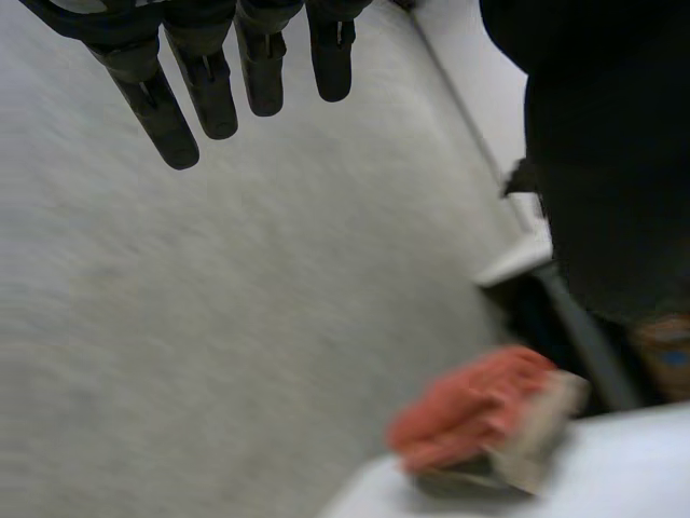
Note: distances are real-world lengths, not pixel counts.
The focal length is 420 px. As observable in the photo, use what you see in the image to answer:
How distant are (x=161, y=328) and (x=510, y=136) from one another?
236.4 centimetres

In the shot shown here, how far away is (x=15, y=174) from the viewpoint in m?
0.65

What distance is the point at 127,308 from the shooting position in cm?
69.0

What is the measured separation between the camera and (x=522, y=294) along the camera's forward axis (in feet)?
6.12

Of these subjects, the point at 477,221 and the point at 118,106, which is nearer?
the point at 118,106

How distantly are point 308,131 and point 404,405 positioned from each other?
0.84 metres

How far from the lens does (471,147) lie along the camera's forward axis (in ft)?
8.11

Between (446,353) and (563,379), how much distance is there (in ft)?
2.42

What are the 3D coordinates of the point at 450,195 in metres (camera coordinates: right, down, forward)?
(0.471, -0.303, 1.918)

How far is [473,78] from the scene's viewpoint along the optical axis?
2537 millimetres

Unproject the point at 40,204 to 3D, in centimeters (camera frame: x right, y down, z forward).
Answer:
(-47.9, -9.1, 65.7)

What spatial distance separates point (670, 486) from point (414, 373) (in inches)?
29.26

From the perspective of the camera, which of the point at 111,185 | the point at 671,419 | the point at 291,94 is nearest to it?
the point at 671,419

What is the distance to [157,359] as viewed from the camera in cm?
69.2

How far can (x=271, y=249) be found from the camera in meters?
0.98

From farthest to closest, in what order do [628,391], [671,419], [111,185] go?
[628,391] > [111,185] > [671,419]

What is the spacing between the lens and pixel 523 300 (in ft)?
6.12

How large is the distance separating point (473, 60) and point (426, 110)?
66.6cm

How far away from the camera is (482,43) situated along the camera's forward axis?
2463 mm

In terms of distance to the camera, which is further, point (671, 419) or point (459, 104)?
point (459, 104)

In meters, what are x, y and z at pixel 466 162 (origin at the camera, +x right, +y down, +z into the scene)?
(0.648, -0.541, 2.279)

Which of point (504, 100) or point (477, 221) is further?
point (504, 100)

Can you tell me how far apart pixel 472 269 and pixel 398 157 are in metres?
0.56
